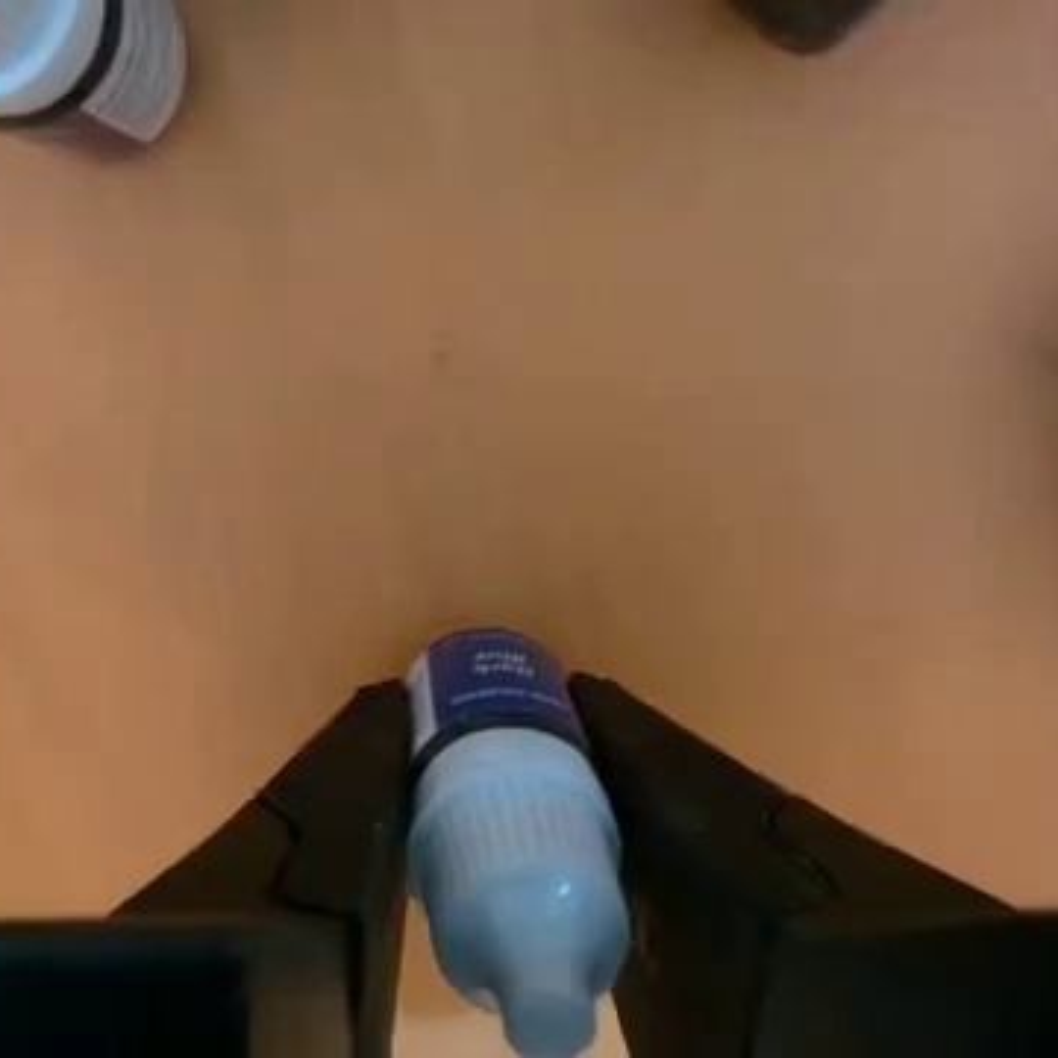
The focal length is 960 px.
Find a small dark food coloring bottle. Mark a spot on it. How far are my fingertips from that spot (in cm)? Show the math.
Where the fingertips would meet: at (478, 704), depth: about 11.0 cm
Small dark food coloring bottle: at (498, 771), depth: about 7.8 cm
Ahead = object depth - fingertip depth = 7.8 - 11.0 = -3.2 cm
Right of the fingertips: about -0.1 cm
Down from the fingertips: about 0.0 cm
Total distance = sqrt(ahead^2 + right^2 + down^2) = sqrt((-3.2)^2 + (-0.1)^2 + 0.0^2) = 3.2 cm
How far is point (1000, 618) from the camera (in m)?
0.104
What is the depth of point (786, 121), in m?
0.093
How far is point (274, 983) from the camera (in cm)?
4.0
